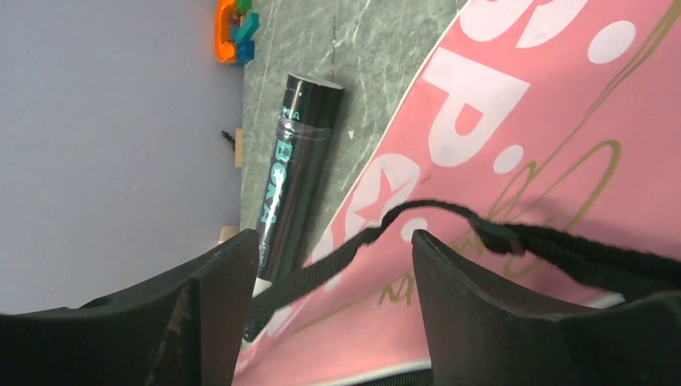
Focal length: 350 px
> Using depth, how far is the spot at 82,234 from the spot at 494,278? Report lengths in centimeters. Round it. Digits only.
66
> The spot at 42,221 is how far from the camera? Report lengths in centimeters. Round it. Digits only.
53
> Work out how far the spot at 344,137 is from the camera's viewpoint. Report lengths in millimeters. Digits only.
431
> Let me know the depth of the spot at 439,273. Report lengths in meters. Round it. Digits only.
0.10
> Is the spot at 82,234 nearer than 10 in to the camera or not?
no
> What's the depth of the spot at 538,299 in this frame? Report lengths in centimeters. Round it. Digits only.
7
